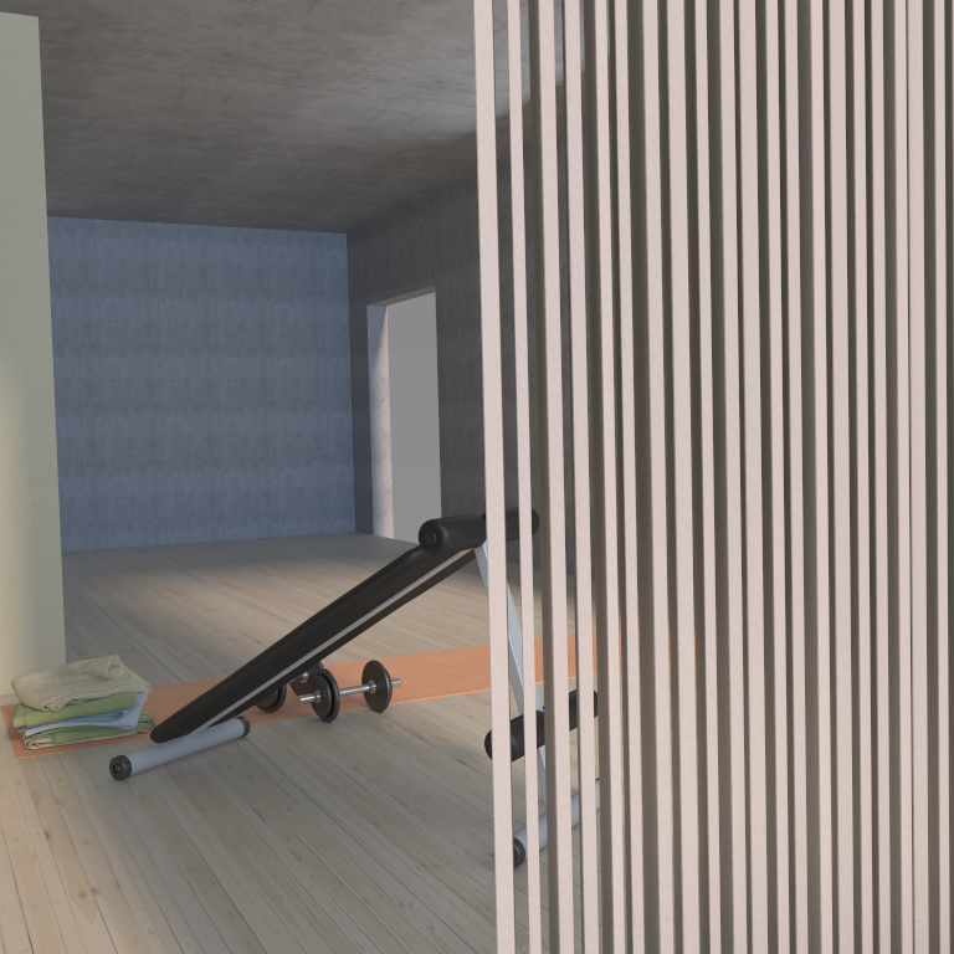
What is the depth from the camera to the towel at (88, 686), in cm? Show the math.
Edges: (18, 700), (139, 676)
Physical span across the view ~ 40.1 cm
Apparent span = sqrt((139 - 18)**2 + (700 - 676)**2) = 123 px
Focal length ~ 1100 px
Depth = focal length * physical span / apparent span = 1100 * 40.1 / 123 = 358.6 cm
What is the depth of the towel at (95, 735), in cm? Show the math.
Edges: (24, 742), (150, 724)
Physical span across the view ~ 41.3 cm
Apparent span = sqrt((150 - 24)**2 + (742 - 724)**2) = 127 px
Depth = focal length * physical span / apparent span = 1100 * 41.3 / 127 = 357.7 cm
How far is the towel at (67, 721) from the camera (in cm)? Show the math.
Edges: (24, 731), (142, 707)
Physical span across the view ~ 38.9 cm
Apparent span = sqrt((142 - 24)**2 + (731 - 707)**2) = 120 px
Depth = focal length * physical span / apparent span = 1100 * 38.9 / 120 = 356.6 cm
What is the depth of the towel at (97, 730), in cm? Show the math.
Edges: (24, 743), (153, 718)
Physical span across the view ~ 42.7 cm
Apparent span = sqrt((153 - 24)**2 + (743 - 718)**2) = 131 px
Depth = focal length * physical span / apparent span = 1100 * 42.7 / 131 = 358.5 cm
